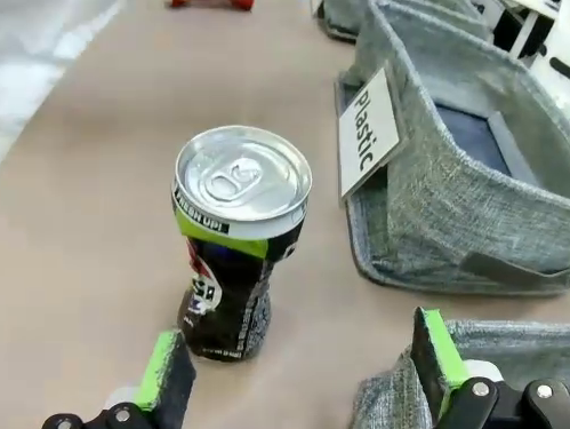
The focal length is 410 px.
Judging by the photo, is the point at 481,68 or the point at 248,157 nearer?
the point at 248,157

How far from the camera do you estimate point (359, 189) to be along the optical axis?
346 mm

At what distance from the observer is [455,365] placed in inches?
4.09

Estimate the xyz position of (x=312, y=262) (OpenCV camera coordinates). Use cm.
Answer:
(2.0, 3.4, 29.5)

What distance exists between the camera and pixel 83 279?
0.252 metres

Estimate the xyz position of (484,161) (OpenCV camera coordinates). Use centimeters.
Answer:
(21.6, -5.7, 41.0)

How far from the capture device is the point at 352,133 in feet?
1.194

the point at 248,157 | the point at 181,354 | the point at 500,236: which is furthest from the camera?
the point at 500,236

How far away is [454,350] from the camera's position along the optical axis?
4.35 inches

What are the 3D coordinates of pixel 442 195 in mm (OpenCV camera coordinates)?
(92, -12, 231)

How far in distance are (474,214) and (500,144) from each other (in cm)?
26.0

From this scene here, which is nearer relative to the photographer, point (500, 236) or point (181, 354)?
point (181, 354)

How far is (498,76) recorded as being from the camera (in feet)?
1.481

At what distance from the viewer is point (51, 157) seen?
1.027 feet

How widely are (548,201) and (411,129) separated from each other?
0.103 metres

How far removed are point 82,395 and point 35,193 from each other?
16.7 centimetres

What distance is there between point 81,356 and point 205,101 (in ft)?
0.875

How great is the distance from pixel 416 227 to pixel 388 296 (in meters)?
0.062

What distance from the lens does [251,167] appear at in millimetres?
162

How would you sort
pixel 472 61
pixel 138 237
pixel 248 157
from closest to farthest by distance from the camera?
pixel 248 157, pixel 138 237, pixel 472 61

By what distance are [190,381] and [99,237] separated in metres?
0.176

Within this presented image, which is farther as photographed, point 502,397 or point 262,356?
point 262,356

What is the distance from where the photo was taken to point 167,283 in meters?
0.263
